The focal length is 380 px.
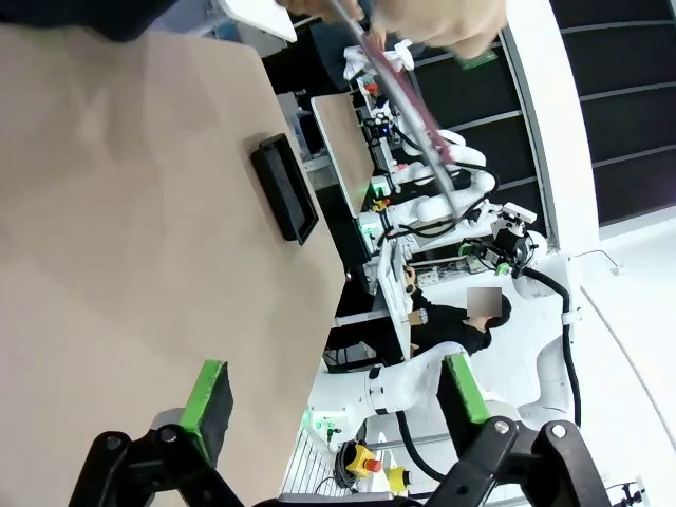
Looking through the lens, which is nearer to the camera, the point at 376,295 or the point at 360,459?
the point at 360,459

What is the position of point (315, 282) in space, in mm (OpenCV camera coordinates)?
(-44, 46, 755)

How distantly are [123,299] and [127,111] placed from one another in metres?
0.204

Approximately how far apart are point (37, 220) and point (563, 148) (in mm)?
4457

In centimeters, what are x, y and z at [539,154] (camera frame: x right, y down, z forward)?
(223.7, -115.9, 374.2)

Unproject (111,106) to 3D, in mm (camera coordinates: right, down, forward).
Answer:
(-233, -158, 325)

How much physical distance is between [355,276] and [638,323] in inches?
107.20

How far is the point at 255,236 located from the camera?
0.567m

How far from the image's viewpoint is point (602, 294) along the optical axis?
10.340ft

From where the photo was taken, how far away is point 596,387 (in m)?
2.429

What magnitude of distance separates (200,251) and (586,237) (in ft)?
15.181

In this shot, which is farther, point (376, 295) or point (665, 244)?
point (665, 244)

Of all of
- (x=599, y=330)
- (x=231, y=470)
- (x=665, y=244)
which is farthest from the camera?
(x=665, y=244)

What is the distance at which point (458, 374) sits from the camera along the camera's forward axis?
12.4 cm

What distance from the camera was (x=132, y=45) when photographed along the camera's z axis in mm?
363

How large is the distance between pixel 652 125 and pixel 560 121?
1.284 metres

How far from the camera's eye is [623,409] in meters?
2.152

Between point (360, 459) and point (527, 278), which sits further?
point (360, 459)

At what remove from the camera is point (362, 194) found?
212.1cm

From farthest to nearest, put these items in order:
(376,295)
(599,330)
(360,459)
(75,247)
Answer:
(599,330) → (376,295) → (360,459) → (75,247)

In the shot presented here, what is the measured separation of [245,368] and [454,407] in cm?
37.7

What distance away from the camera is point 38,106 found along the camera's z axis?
0.767ft

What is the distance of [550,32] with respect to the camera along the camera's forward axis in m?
3.105
